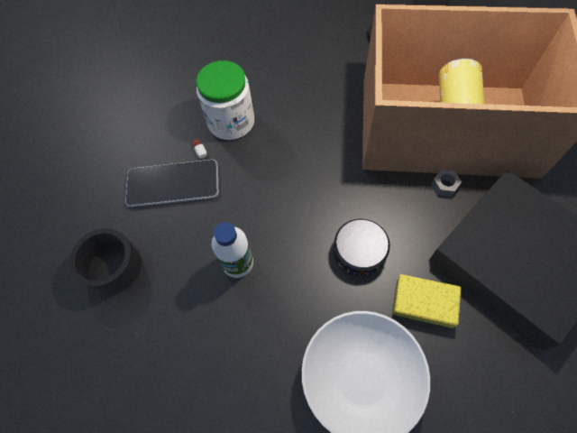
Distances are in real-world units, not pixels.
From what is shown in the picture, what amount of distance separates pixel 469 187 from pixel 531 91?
217 millimetres

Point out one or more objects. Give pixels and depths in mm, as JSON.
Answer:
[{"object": "bowl", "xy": [365, 375], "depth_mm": 619}, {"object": "jar", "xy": [225, 99], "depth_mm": 709}, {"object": "sponge", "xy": [426, 301], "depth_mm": 637}, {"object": "nut", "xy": [449, 178], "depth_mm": 742}]

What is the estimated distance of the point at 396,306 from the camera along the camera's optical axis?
637 millimetres

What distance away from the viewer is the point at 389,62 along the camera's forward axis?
79.5 centimetres

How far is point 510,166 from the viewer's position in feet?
2.366

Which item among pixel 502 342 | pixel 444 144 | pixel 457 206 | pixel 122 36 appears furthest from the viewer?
pixel 122 36

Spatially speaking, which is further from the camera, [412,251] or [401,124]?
[412,251]

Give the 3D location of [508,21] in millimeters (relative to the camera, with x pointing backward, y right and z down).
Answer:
(-696, 347, -307)

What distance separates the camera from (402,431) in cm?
55.2

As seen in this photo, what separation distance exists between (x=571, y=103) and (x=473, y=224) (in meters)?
0.227

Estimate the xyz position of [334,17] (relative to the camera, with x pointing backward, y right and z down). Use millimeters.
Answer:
(-930, 98, -418)

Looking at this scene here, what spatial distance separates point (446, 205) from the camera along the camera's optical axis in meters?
0.731

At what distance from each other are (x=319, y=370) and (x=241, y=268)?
18.3 centimetres

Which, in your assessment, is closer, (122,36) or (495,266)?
(495,266)

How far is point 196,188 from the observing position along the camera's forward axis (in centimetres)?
75.6

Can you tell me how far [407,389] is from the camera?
0.597 metres

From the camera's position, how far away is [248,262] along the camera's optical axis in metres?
0.666

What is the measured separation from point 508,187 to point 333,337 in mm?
357
